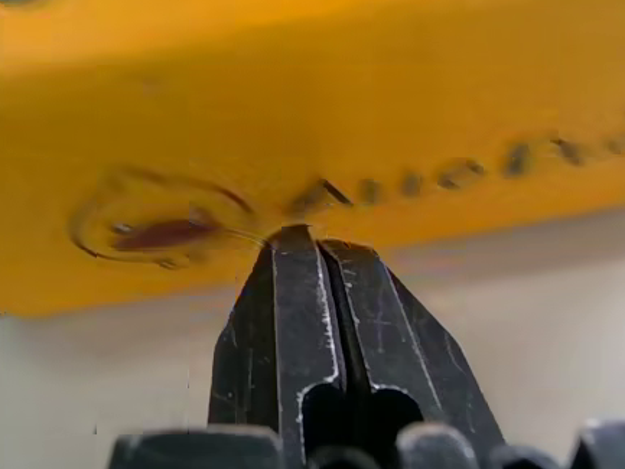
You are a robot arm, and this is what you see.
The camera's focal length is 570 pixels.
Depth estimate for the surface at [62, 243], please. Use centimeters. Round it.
It's about 9 centimeters away.
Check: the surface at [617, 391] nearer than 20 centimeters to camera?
yes
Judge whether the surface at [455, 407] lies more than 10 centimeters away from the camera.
no
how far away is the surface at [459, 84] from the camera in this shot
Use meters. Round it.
Close to 0.08 meters.
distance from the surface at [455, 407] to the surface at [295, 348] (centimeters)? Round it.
Somewhere around 2 centimeters.
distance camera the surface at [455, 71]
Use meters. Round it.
Looks like 0.07 meters.
